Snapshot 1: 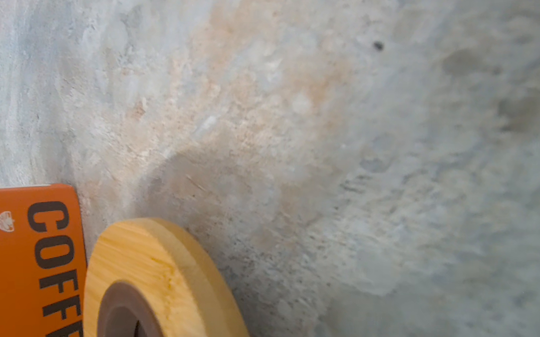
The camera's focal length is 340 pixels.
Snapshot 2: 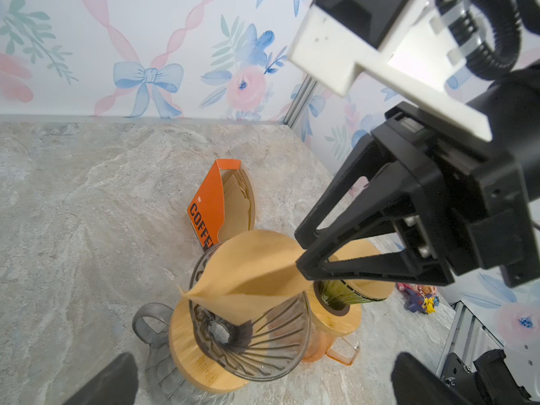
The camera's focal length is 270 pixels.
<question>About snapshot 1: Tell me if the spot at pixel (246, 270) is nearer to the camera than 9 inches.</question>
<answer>yes</answer>
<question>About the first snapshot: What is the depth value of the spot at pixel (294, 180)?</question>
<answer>Estimated at 3.8 inches.</answer>
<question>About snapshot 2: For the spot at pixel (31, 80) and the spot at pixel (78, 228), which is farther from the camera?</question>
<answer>The spot at pixel (31, 80) is the farther one.</answer>
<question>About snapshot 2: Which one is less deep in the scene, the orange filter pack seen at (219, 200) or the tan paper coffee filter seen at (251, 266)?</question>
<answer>The tan paper coffee filter is closer.</answer>
